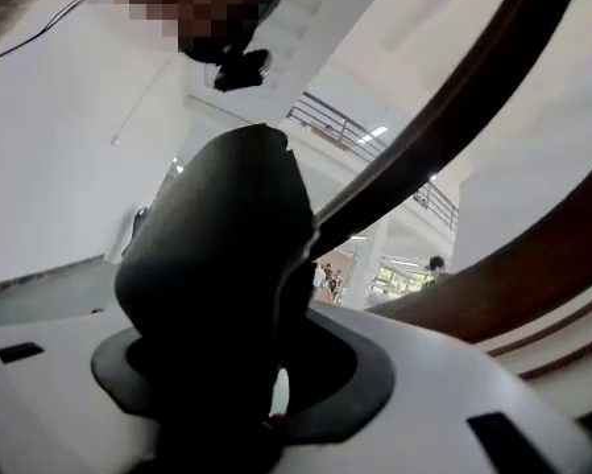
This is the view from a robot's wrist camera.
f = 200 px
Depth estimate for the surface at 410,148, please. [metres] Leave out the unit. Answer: 0.20
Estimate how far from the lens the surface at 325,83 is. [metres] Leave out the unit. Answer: 3.19
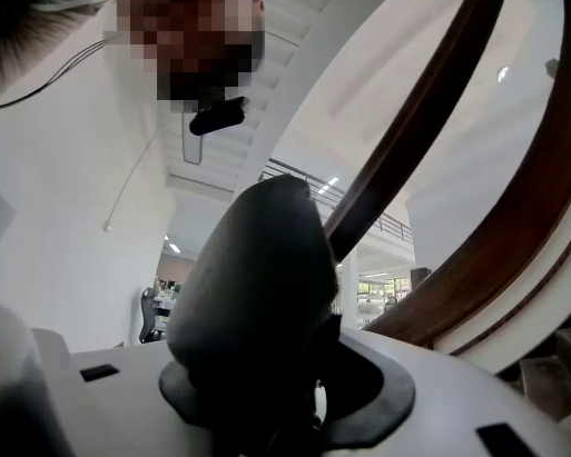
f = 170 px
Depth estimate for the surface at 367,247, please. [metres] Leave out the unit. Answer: 3.97
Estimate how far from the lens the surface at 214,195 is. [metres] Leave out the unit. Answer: 2.75
